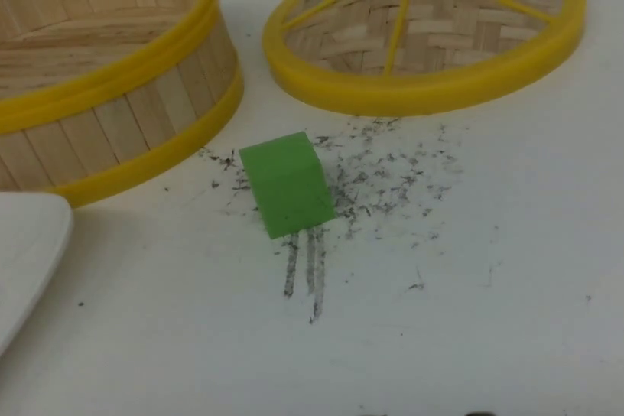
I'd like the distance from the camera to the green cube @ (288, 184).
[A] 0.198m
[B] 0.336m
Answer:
B
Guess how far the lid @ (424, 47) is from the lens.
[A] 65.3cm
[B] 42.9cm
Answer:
B
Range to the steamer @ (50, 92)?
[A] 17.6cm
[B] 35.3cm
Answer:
B
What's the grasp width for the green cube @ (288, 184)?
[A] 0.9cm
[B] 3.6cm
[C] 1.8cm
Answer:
B
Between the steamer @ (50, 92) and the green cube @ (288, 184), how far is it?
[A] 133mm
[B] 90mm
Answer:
A
